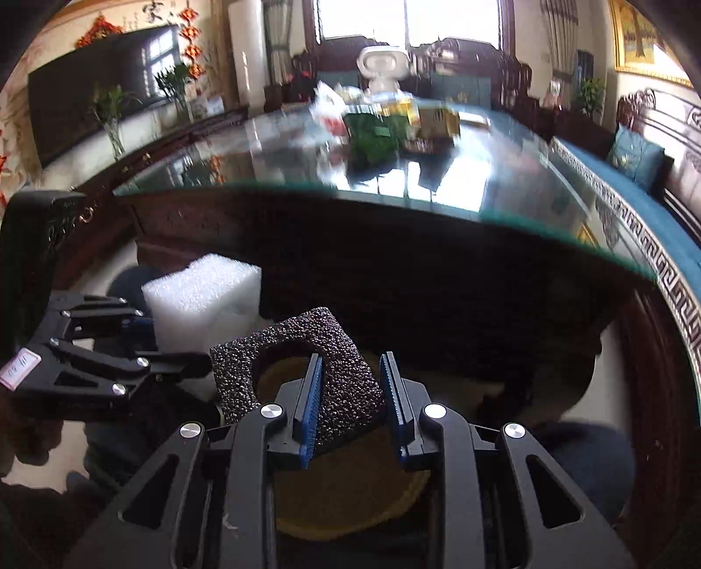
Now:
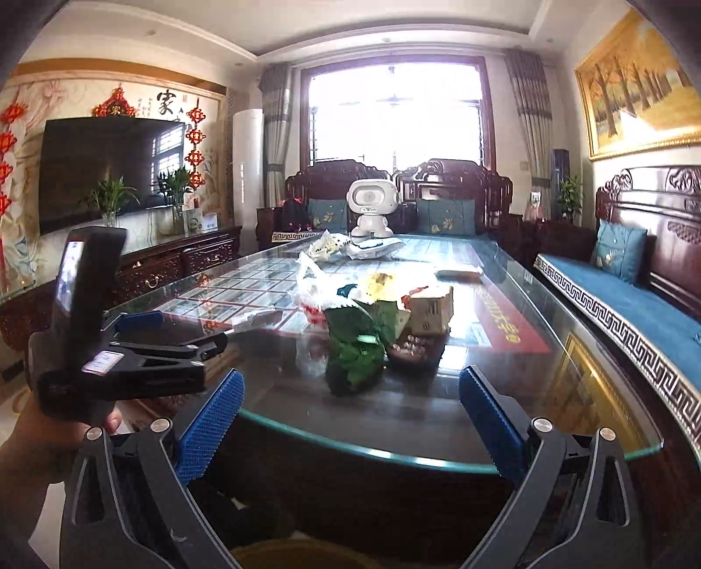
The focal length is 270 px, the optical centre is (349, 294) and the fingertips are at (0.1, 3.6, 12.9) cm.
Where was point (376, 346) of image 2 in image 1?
[390, 138]
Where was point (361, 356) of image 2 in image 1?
[377, 145]
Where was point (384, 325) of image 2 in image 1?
[397, 130]
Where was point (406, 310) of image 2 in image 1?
[416, 126]
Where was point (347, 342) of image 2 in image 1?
[364, 135]
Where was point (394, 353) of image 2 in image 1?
[406, 147]
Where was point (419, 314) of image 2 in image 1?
[427, 121]
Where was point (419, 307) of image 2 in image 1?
[427, 116]
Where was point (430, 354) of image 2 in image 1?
[437, 151]
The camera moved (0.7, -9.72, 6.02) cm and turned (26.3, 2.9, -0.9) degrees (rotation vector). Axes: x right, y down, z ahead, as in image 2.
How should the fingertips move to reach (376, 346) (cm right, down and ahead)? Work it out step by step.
Match in image 1: (390, 138)
Lens distortion: too large to triangulate
Depth ≈ 28.3 cm
Right of the camera = (x − centre x) × depth ÷ focal length = (376 − 349) × 28.3 ÷ 270 = 2.8 cm
Down from the camera = (y − centre y) × depth ÷ focal length = (346 − 294) × 28.3 ÷ 270 = 5.5 cm
From the fingertips = (right, down, depth) − fingertips = (2.8, 5.5, 28.3) − (0.1, 3.6, 12.9) = (2.7, 1.9, 15.4) cm
Would the fingertips close on that exact spot? no
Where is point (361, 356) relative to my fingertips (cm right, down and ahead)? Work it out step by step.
Match in image 1: (377, 145)
Lens distortion: too large to triangulate
Depth ≈ 27.0 cm
Right of the camera = (x − centre x) × depth ÷ focal length = (361 − 349) × 27.0 ÷ 270 = 1.2 cm
Down from the camera = (y − centre y) × depth ÷ focal length = (356 − 294) × 27.0 ÷ 270 = 6.2 cm
From the fingertips = (right, down, depth) − fingertips = (1.2, 6.2, 27.0) − (0.1, 3.6, 12.9) = (1.1, 2.6, 14.1) cm
Would the fingertips close on that exact spot? no
